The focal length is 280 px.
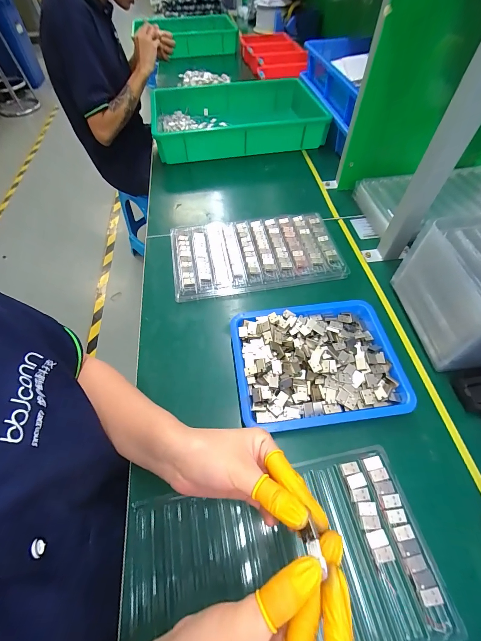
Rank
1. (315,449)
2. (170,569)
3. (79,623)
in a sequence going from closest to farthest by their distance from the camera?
(79,623) → (170,569) → (315,449)

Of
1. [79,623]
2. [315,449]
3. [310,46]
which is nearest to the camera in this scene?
[79,623]

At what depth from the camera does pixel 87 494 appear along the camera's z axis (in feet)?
0.780

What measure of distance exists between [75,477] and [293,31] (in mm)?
1779

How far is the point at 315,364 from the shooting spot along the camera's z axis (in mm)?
378

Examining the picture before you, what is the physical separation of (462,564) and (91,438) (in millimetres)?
389

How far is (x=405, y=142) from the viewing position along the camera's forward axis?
662 millimetres

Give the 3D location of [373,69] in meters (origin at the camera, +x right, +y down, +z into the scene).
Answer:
(0.224, -0.423, 0.479)

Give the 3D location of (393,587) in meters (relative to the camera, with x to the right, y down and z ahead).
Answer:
(0.146, 0.254, 0.271)

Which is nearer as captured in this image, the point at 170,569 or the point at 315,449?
the point at 170,569

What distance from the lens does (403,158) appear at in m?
0.693

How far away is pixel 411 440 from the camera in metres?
0.352

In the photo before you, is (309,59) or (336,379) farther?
(309,59)

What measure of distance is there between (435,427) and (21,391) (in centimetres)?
44.2

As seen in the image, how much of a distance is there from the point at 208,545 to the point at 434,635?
0.215 metres

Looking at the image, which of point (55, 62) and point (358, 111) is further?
point (55, 62)

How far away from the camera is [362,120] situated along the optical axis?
22.82 inches

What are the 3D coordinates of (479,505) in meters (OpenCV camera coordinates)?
(0.259, 0.201, 0.307)

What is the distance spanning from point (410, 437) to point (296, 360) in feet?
0.549

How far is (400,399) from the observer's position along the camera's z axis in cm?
36.5

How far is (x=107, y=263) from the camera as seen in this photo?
165.7cm

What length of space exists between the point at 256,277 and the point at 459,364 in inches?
12.35

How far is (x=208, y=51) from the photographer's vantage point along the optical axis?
1.239 meters
